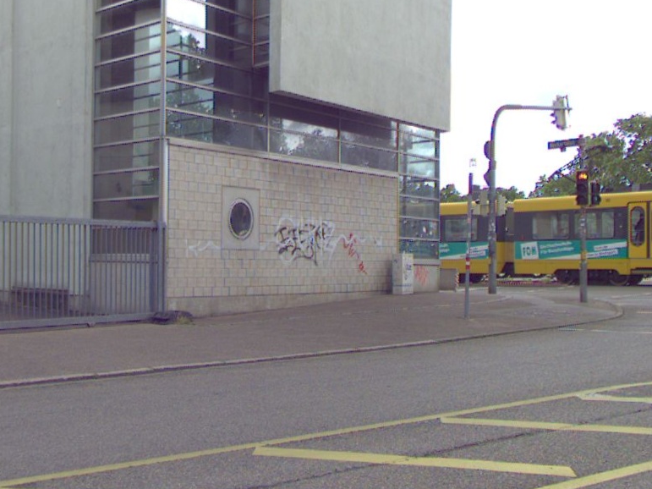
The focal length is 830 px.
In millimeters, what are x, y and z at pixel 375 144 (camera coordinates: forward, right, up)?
(24351, 1300, 2739)

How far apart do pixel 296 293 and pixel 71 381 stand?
12264 millimetres

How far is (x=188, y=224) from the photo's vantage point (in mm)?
17930

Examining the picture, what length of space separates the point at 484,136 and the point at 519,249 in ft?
32.3

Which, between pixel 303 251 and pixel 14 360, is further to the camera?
pixel 303 251

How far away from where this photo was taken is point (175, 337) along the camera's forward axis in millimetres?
13137

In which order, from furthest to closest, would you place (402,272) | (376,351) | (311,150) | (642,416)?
(402,272) → (311,150) → (376,351) → (642,416)

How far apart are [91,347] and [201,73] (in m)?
9.94

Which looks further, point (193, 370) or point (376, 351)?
point (376, 351)

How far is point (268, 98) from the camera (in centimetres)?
2032

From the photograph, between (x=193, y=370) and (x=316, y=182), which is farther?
(x=316, y=182)

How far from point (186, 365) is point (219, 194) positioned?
8611 mm

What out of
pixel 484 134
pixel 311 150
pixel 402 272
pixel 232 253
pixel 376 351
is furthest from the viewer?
pixel 484 134

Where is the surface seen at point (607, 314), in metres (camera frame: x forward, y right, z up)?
(18.18, 5.52, -1.35)

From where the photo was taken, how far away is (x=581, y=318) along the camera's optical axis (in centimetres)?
1780

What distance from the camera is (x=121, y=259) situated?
1772 centimetres

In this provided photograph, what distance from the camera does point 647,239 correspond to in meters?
33.5

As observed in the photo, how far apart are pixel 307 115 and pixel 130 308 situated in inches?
303

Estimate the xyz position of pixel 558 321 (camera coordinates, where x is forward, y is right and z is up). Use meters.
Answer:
(16.86, 4.27, -1.40)

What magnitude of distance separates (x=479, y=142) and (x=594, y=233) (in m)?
9.38

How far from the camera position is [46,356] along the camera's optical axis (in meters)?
10.7

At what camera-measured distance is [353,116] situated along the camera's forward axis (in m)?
23.2

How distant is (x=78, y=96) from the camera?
1843 cm
